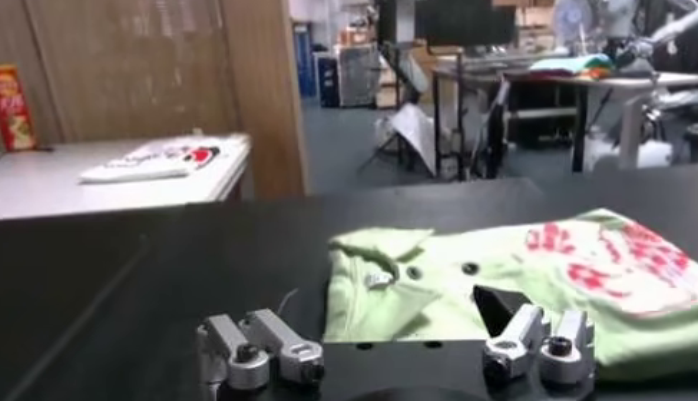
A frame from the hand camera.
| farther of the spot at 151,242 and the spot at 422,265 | the spot at 151,242 |
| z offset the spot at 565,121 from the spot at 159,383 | 3586 millimeters |
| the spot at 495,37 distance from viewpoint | 2159 millimeters |
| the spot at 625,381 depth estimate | 304 millimeters |
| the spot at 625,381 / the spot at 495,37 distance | 2117 millimeters |
